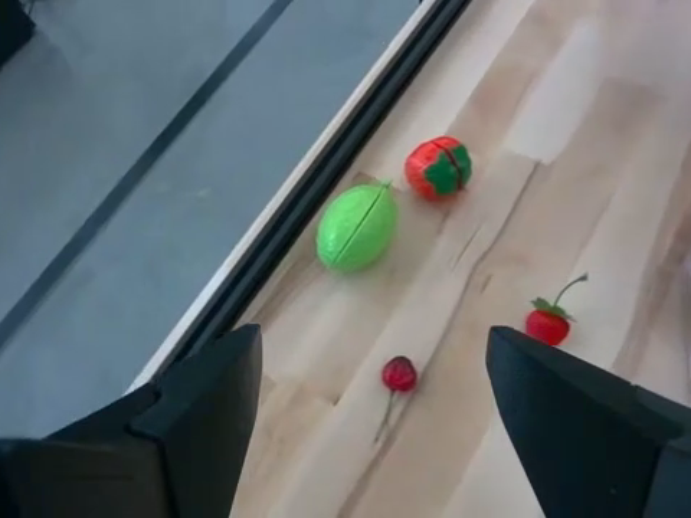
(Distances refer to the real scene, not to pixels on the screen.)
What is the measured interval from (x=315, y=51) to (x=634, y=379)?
5.409ft

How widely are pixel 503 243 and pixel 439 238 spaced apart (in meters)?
0.044

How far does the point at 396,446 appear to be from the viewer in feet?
0.945

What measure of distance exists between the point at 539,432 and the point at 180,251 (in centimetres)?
144.8

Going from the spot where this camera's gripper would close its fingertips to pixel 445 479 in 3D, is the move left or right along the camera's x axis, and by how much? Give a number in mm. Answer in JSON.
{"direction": "right", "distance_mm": 52}

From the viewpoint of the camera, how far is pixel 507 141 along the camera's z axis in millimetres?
366

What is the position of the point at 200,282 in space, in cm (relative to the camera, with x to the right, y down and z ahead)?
(-42.6, 7.0, 135.9)

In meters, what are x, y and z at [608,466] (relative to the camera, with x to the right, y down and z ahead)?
(0.038, 0.030, 0.068)

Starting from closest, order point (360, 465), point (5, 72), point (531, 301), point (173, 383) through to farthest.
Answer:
1. point (173, 383)
2. point (360, 465)
3. point (531, 301)
4. point (5, 72)

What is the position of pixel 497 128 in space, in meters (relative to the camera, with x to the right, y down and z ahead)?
(0.120, -0.103, 0.372)

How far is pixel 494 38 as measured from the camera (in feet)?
1.354

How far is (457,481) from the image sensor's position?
274mm

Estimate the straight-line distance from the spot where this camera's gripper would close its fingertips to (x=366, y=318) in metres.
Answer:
0.218

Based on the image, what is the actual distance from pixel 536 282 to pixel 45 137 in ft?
6.673

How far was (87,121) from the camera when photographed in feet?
5.854

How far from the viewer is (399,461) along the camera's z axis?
0.933ft

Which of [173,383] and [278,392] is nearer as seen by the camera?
[173,383]

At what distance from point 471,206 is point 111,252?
1.419m

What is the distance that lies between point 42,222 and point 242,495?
1676 millimetres

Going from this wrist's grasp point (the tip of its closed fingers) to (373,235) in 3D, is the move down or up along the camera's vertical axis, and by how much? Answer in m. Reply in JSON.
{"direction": "up", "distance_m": 0.036}

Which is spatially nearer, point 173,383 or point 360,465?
point 173,383

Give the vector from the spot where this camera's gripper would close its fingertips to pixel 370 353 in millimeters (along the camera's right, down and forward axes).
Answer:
(10, 44, 207)

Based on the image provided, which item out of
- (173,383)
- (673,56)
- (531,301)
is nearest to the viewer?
(173,383)

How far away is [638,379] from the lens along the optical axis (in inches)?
10.97

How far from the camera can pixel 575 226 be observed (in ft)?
1.070

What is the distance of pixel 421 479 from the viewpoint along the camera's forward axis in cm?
27.8
